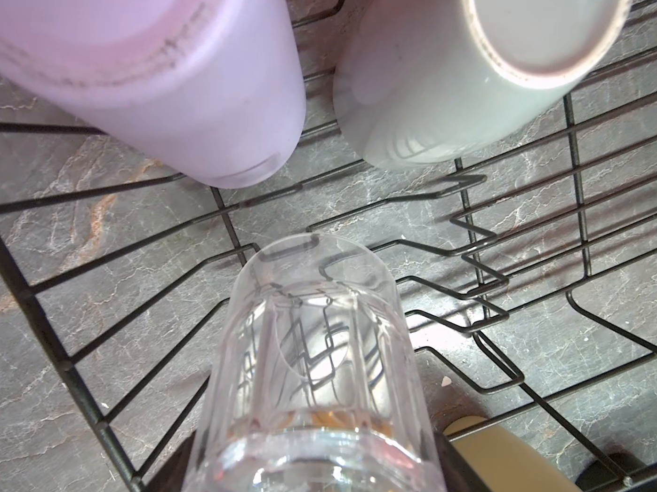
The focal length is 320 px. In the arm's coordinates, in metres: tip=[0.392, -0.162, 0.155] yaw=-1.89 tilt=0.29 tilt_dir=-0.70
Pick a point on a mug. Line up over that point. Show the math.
Mug: at (455, 65)
Going straight down, the gripper lands at: (291, 303)
Gap right in the picture ≈ 0.045 m
Gap up in the picture ≈ 0.104 m
Picture right, in the arm's axes = (cos(yaw), sin(yaw)) = (cos(-1.89), sin(-1.89)) = (-0.314, -0.949)
Picture up, in the arm's axes = (-sin(yaw), cos(yaw)) = (0.949, -0.314)
Move = gap right × picture right + gap up × picture up = 0.045 × (-0.314, -0.949) + 0.104 × (0.949, -0.314) = (0.085, -0.075) m
Goal = tip + move = (0.392, -0.162) + (0.085, -0.075) = (0.477, -0.237) m
Distance to move = √(0.085² + (-0.075)²) = 0.113 m
Lined up before the move (within 0.02 m)? 0.113 ≥ 0.02, so no
